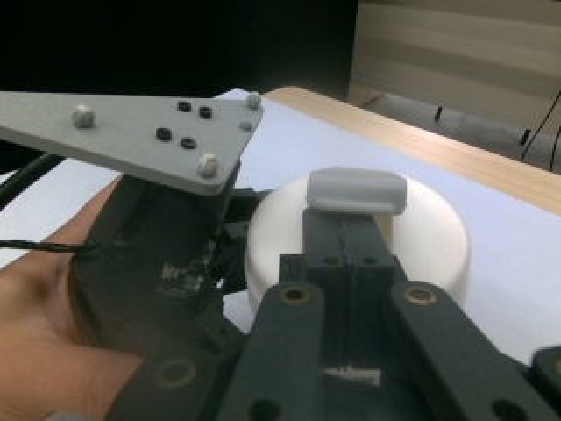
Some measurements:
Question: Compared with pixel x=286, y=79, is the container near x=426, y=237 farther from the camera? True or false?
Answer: False

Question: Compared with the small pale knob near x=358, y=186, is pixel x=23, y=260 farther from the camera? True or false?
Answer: True

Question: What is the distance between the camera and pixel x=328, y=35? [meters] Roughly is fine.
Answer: Roughly 1.20 m

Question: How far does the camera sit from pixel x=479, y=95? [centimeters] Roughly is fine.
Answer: Roughly 132 cm

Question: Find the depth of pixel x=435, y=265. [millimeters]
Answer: Roughly 97 mm

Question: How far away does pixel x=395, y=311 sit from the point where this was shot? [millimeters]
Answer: Roughly 67 mm

